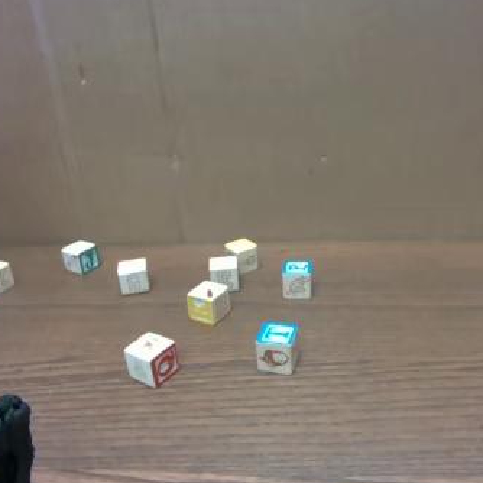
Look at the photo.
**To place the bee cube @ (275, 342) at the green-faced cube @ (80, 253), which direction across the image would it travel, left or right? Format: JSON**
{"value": "left"}

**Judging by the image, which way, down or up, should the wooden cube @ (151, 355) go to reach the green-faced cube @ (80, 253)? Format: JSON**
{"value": "up"}

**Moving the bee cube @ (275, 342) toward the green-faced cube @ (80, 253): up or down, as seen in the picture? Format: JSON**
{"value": "up"}

